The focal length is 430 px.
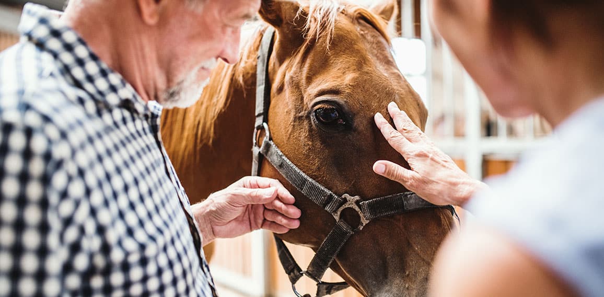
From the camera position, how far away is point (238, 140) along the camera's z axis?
53.9 inches

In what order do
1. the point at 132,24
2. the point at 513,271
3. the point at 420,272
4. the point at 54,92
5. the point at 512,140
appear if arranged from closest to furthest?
the point at 513,271 < the point at 54,92 < the point at 132,24 < the point at 420,272 < the point at 512,140

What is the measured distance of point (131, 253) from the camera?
0.58 m

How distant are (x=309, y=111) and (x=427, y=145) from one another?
31 centimetres

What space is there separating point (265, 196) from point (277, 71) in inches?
15.3

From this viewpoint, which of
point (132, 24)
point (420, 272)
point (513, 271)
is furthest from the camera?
point (420, 272)

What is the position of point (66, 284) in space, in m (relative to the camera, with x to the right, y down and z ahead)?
(-0.29, 0.17, 0.53)

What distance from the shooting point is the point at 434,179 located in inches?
38.6

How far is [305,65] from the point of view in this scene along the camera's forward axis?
119 centimetres

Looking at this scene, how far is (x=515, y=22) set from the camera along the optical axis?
0.42 metres

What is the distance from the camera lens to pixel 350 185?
109 cm

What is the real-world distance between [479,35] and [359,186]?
0.67m

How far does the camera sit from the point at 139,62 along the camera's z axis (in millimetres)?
713

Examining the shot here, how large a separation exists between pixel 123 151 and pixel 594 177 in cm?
59

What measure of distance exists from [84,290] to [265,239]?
11.2 ft

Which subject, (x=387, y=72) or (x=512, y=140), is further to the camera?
(x=512, y=140)

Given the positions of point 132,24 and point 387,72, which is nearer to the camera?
point 132,24

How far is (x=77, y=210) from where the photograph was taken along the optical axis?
53 cm

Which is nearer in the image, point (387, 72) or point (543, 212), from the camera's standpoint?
point (543, 212)

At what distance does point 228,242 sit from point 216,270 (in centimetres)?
43

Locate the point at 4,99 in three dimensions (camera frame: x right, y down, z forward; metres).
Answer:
(-0.36, -0.06, 0.53)

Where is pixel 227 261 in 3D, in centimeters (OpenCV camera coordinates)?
(-78, 118, 450)

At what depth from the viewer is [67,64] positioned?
627 millimetres
